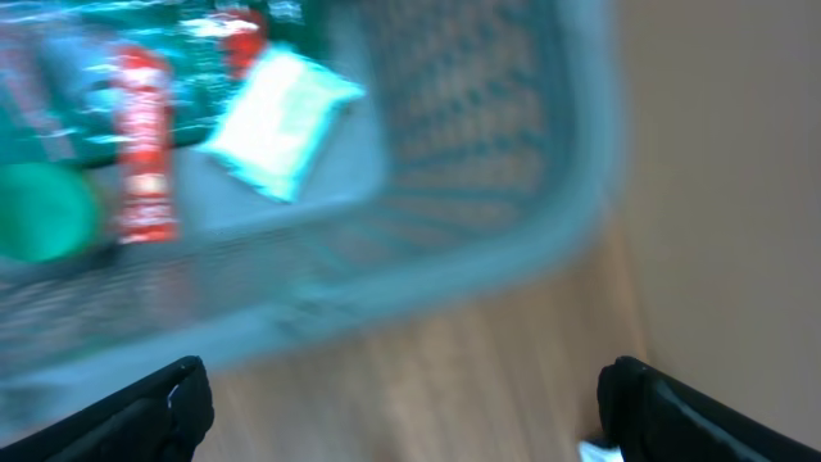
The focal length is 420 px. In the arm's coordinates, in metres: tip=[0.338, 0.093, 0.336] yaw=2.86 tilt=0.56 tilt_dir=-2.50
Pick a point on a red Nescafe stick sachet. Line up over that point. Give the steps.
Red Nescafe stick sachet: at (144, 77)
Spot straight below the gripper: (340, 312)
Offset right in the picture ≈ -0.115 m
Offset up in the picture ≈ 0.151 m
Picture right, in the arm's axes = (cos(yaw), sin(yaw)) = (cos(2.86), sin(2.86)) = (-0.961, 0.278)
Picture up, in the arm's axes = (-sin(yaw), cos(yaw)) = (-0.278, -0.961)
Move = offset right × picture right + offset up × picture up = -0.115 × (-0.961, 0.278) + 0.151 × (-0.278, -0.961) = (0.069, -0.177) m
Goal = tip + move = (0.338, 0.093) + (0.069, -0.177) = (0.407, -0.084) m
Distance to move = √(0.069² + (-0.177)²) = 0.190 m
Lined up already (within 0.02 m)? 0.190 ≥ 0.02, so no
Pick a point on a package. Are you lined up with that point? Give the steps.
Package: at (284, 108)
Spot straight below the gripper: (340, 312)
Offset right in the picture ≈ -0.009 m
Offset up in the picture ≈ 0.136 m
Picture right, in the arm's axes = (cos(yaw), sin(yaw)) = (cos(2.86), sin(2.86)) = (-0.961, 0.278)
Picture up, in the arm's axes = (-sin(yaw), cos(yaw)) = (-0.278, -0.961)
Move = offset right × picture right + offset up × picture up = -0.009 × (-0.961, 0.278) + 0.136 × (-0.278, -0.961) = (-0.029, -0.133) m
Goal = tip + move = (0.338, 0.093) + (-0.029, -0.133) = (0.309, -0.040) m
Distance to move = √((-0.029)² + (-0.133)²) = 0.136 m
Lined up (within 0.02 m)? 0.136 ≥ 0.02, so no
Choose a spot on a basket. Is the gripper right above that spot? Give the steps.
Basket: at (491, 82)
Spot straight below the gripper: (340, 312)
Offset right in the picture ≈ 0.105 m
Offset up in the picture ≈ 0.124 m
Picture right, in the arm's axes = (cos(yaw), sin(yaw)) = (cos(2.86), sin(2.86)) = (-0.961, 0.278)
Picture up, in the arm's axes = (-sin(yaw), cos(yaw)) = (-0.278, -0.961)
Move = offset right × picture right + offset up × picture up = 0.105 × (-0.961, 0.278) + 0.124 × (-0.278, -0.961) = (-0.135, -0.090) m
Goal = tip + move = (0.338, 0.093) + (-0.135, -0.090) = (0.203, 0.003) m
Distance to move = √((-0.135)² + (-0.090)²) = 0.162 m
Lined up (within 0.02 m)? 0.162 ≥ 0.02, so no
